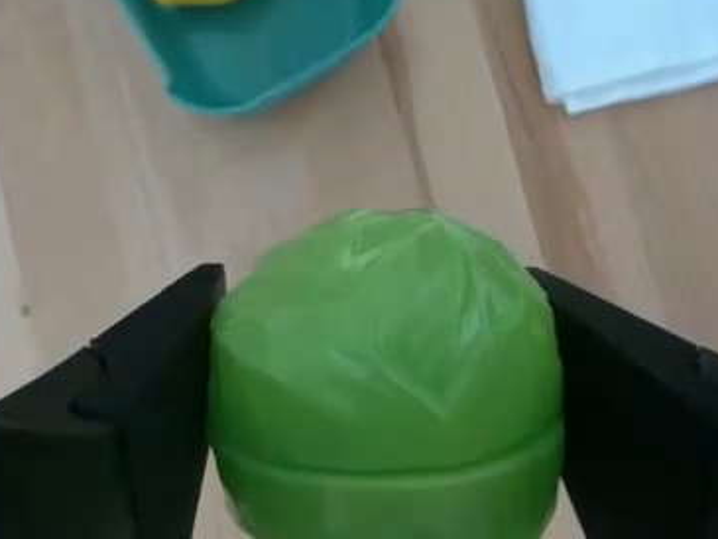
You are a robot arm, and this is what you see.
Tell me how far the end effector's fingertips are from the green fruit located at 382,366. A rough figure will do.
4 centimeters.
